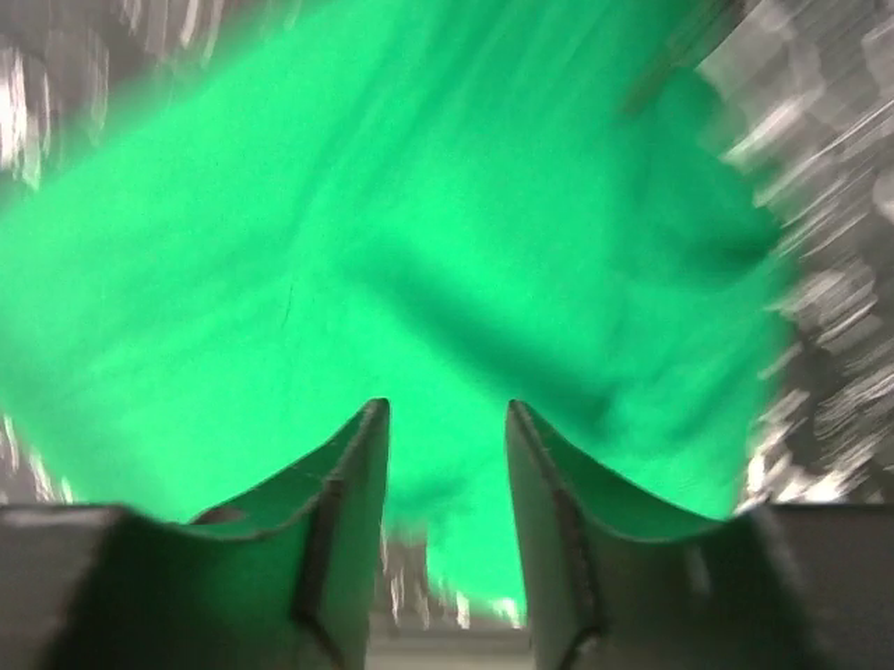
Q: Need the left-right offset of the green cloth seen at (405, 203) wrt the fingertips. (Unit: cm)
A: Lining my fingers up with the green cloth seen at (405, 203) takes a sideways move of 1.9 cm left.
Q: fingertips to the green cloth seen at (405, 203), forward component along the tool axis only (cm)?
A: The gripper's remaining advance to be level with the green cloth seen at (405, 203) is 13.2 cm.
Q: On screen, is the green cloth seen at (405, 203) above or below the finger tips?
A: In the photo, the green cloth seen at (405, 203) is above the finger tips.
